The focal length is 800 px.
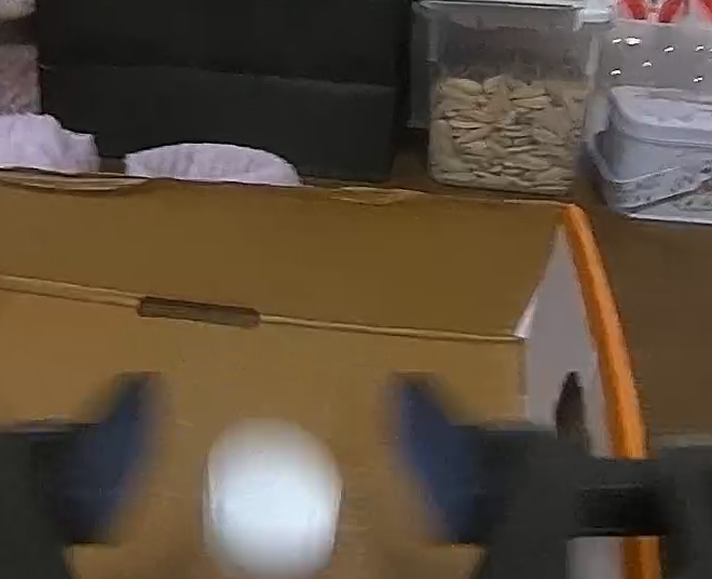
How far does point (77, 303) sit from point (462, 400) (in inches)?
7.26

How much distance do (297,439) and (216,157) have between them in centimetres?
17.8

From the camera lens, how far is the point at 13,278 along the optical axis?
375 mm

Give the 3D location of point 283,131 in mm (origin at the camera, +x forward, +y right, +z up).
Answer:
(503, -46, 100)

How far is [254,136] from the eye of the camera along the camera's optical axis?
509 millimetres

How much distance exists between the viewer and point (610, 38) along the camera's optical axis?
0.50m

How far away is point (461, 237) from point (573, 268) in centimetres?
5.7

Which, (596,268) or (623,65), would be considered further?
(623,65)

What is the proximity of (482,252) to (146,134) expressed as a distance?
0.943 feet

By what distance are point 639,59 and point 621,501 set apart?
479 mm

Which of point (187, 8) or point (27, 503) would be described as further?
point (187, 8)

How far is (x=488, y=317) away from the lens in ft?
1.15

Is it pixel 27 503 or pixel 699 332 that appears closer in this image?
pixel 27 503

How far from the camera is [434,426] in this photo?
11.0 centimetres

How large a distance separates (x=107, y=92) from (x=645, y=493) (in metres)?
0.50

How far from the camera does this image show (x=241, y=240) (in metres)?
0.35

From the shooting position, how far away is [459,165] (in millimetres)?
496

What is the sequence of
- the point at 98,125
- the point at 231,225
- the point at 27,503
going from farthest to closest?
the point at 98,125 > the point at 231,225 > the point at 27,503

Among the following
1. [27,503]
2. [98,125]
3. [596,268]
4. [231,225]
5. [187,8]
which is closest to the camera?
[27,503]

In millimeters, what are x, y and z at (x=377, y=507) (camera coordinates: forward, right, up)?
(271, 8, -75)

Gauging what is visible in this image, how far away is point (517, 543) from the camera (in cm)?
7.3

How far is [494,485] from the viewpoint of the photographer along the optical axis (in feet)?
0.30

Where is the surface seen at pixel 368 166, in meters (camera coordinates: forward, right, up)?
(0.502, 0.008, 0.077)
